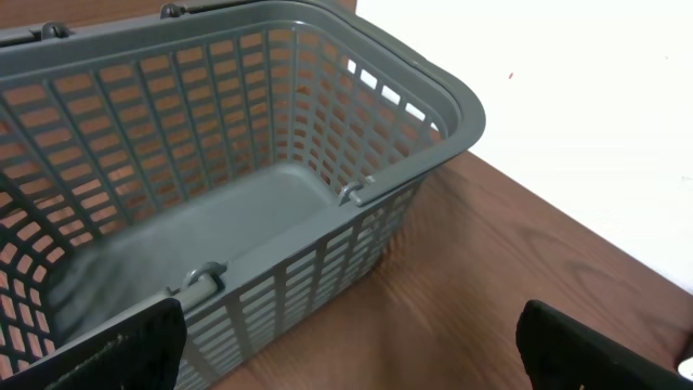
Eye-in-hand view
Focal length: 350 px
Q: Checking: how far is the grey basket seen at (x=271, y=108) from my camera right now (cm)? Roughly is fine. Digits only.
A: 49
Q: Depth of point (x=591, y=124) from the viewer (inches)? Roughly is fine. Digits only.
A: 20
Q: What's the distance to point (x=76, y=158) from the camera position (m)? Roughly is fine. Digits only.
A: 0.36
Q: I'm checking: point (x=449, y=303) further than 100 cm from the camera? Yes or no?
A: No
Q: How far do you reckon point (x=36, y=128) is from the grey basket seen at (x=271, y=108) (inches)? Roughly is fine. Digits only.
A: 10
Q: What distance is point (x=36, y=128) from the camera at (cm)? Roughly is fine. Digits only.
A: 32
